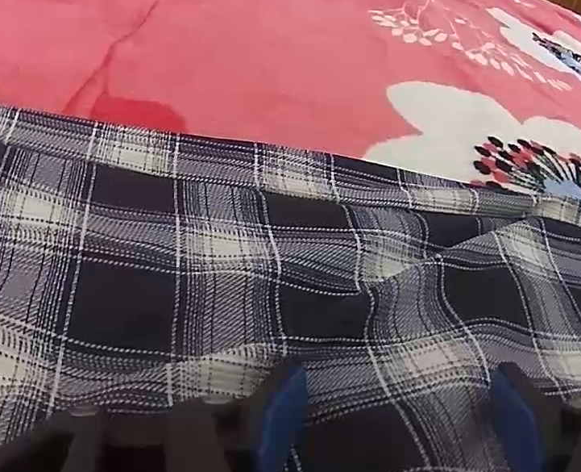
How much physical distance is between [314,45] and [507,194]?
17.0 cm

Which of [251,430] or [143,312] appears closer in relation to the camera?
[251,430]

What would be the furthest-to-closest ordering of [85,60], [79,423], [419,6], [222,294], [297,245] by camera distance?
[419,6], [85,60], [297,245], [222,294], [79,423]

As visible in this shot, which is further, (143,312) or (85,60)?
(85,60)

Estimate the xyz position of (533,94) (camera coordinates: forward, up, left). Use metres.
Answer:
(0.431, 0.111, -0.185)

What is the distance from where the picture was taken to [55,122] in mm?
216

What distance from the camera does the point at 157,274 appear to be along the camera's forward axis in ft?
0.57

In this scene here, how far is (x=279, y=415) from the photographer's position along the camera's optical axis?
111mm

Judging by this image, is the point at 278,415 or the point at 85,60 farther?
the point at 85,60

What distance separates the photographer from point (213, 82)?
292 millimetres

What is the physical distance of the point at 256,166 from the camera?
0.769 feet

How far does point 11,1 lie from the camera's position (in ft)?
1.05

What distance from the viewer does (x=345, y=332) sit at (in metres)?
0.18

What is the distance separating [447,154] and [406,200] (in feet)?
0.22

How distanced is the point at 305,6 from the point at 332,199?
0.26 m

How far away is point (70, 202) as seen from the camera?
7.37 inches

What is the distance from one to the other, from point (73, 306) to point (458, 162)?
0.21 m

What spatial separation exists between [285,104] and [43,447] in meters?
0.23

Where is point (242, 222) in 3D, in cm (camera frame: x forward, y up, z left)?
(20.7, 0.5, 1.7)

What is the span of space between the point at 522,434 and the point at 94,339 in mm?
107

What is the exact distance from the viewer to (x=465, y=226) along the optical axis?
0.24 meters

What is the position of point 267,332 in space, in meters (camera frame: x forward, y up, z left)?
(0.170, -0.027, 0.007)

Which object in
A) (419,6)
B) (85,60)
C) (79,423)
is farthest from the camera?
(419,6)
